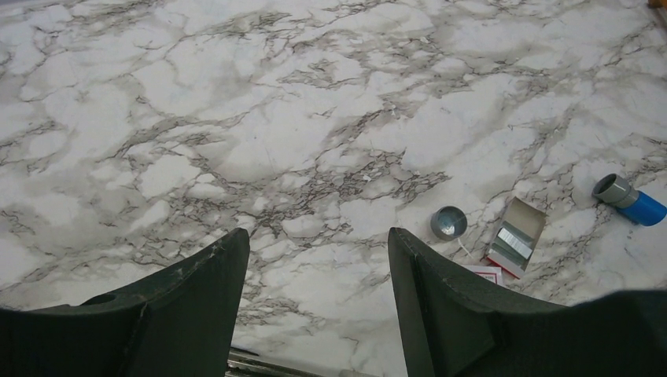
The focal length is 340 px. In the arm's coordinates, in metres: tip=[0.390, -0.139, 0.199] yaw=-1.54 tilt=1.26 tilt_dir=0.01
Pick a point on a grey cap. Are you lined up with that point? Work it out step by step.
Grey cap: pixel (614, 192)
Going straight down, the gripper lands at: (310, 285)
Error right in the picture ≈ 0.312 m
Error up in the picture ≈ 0.093 m
Picture right, in the arm's axes = (cos(yaw), sin(yaw)) = (cos(-1.54), sin(-1.54)) = (0.031, -1.000)
Picture up, in the arm's axes = (-sin(yaw), cos(yaw)) = (1.000, 0.031)
Move = error right × picture right + error up × picture up = 0.312 × (0.031, -1.000) + 0.093 × (1.000, 0.031) = (0.103, -0.309) m
New position = tip + move = (0.390, -0.139) + (0.103, -0.309) = (0.493, -0.448) m
Length of the move = √(0.103² + (-0.309)²) = 0.326 m
Lined up (within 0.02 m)? 0.326 ≥ 0.02, so no
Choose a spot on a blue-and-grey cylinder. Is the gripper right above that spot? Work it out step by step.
Blue-and-grey cylinder: pixel (635, 204)
Going straight down, the gripper lands at: (310, 285)
Error right in the picture ≈ 0.334 m
Error up in the picture ≈ 0.081 m
Picture right, in the arm's axes = (cos(yaw), sin(yaw)) = (cos(-1.54), sin(-1.54)) = (0.031, -1.000)
Picture up, in the arm's axes = (-sin(yaw), cos(yaw)) = (1.000, 0.031)
Move = error right × picture right + error up × picture up = 0.334 × (0.031, -1.000) + 0.081 × (1.000, 0.031) = (0.091, -0.331) m
New position = tip + move = (0.390, -0.139) + (0.091, -0.331) = (0.481, -0.470) m
Length of the move = √(0.091² + (-0.331)²) = 0.343 m
Lined up (within 0.02 m)? 0.343 ≥ 0.02, so no
